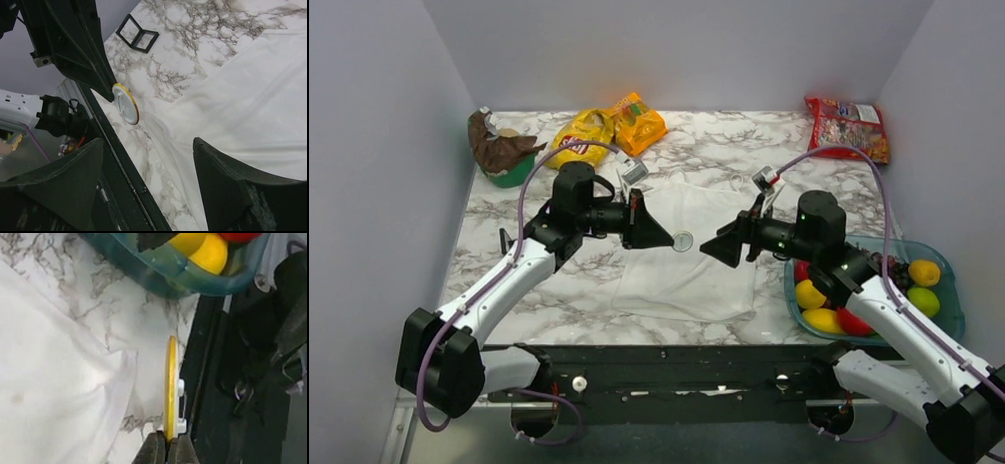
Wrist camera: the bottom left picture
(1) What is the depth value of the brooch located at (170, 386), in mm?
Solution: About 139 mm from the camera.
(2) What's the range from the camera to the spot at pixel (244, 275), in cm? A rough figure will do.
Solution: Approximately 48 cm.
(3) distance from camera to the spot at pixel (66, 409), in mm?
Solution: Somewhere near 395 mm.
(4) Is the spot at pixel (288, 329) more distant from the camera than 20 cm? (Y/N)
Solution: N
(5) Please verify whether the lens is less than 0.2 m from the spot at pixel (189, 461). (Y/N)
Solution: Y
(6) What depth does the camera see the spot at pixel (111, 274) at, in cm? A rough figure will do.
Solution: Close to 49 cm.
